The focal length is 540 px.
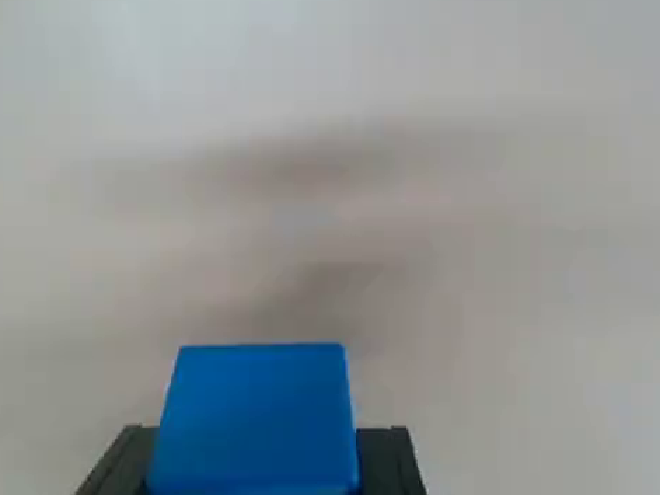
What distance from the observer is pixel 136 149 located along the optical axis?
0.271 metres

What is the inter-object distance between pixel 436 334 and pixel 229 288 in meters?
0.124

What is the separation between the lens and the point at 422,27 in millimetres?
269

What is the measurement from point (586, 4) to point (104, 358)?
1.029 ft

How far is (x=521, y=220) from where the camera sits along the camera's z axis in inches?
11.98

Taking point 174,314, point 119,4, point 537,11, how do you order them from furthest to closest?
1. point 174,314
2. point 537,11
3. point 119,4

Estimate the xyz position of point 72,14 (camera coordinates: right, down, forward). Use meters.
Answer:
(-0.120, -0.108, 0.250)

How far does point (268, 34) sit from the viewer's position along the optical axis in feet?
0.859

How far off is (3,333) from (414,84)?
0.856ft

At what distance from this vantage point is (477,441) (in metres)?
0.349

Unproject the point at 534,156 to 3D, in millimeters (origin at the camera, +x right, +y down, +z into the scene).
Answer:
(107, -48, 294)

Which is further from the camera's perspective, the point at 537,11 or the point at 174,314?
the point at 174,314

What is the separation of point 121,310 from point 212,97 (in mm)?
127

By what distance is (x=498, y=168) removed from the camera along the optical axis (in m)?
0.294

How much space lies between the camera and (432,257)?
30.6cm

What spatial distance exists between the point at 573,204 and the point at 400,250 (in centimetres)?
9.8

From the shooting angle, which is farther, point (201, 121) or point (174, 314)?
point (174, 314)

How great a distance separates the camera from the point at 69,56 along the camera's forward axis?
0.837 feet

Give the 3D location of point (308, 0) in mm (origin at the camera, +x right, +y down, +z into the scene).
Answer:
(-10, -115, 259)

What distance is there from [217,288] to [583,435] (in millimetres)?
256

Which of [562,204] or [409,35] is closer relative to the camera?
[409,35]

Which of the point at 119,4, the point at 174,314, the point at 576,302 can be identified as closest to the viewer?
the point at 119,4

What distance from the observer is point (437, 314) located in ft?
1.041
